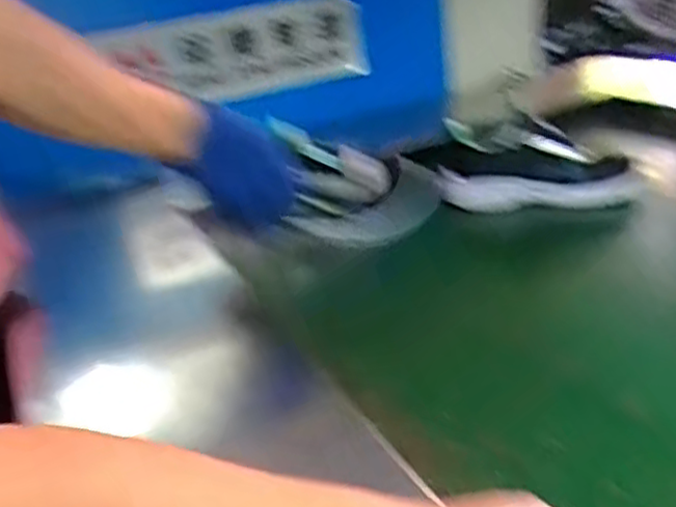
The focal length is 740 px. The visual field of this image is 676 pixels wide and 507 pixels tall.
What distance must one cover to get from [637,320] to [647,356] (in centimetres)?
5.6

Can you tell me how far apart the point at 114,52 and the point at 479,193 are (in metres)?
0.68

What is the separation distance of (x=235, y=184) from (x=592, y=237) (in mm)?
531

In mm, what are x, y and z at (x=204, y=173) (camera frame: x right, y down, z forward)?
(-151, -90, 828)

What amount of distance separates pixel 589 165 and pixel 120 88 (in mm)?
607

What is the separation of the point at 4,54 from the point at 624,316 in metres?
0.92

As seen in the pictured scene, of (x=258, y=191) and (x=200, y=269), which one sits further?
(x=200, y=269)

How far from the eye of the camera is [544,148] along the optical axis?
0.98m

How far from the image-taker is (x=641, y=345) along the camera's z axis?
112.3cm

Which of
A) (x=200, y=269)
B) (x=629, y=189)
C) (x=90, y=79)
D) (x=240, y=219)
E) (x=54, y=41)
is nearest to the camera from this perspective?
(x=54, y=41)

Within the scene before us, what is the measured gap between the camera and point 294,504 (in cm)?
31.4

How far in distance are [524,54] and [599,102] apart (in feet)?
0.60

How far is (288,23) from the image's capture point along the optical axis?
4.261 ft

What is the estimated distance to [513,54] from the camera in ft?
4.85

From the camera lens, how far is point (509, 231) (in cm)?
105.2

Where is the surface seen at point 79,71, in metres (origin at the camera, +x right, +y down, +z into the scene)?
(-0.237, -0.167, 0.674)

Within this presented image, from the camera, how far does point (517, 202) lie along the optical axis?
1.01 m

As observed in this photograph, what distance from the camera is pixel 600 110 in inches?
56.57

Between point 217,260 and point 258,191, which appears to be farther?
point 217,260

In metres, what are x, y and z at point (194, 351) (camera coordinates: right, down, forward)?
(-0.259, 0.178, 1.332)

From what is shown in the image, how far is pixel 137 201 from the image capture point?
46.63 inches

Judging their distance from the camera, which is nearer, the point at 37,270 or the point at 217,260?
the point at 37,270

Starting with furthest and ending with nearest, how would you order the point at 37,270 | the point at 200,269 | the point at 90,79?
1. the point at 200,269
2. the point at 37,270
3. the point at 90,79
